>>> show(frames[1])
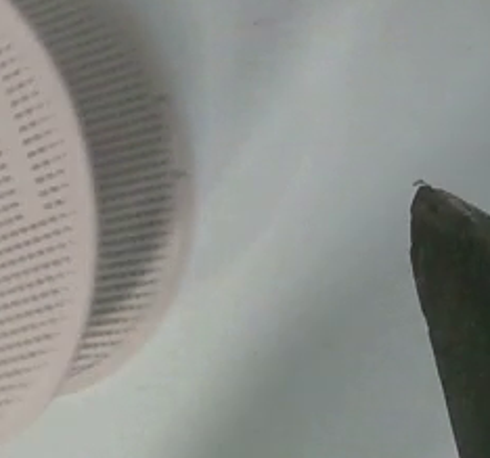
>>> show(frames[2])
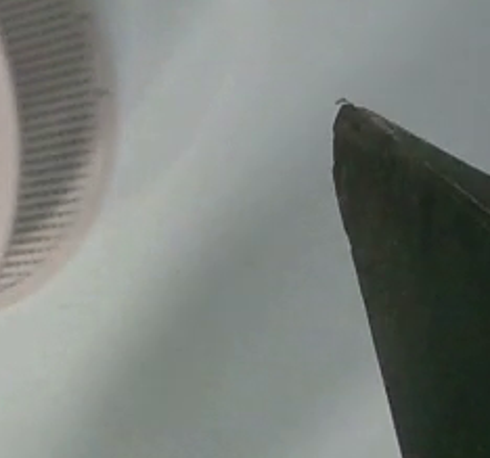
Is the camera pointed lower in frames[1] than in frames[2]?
No
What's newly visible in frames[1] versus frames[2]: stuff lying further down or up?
Up
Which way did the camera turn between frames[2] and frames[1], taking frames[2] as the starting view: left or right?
Left
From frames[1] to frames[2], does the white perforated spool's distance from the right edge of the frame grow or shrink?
Grow
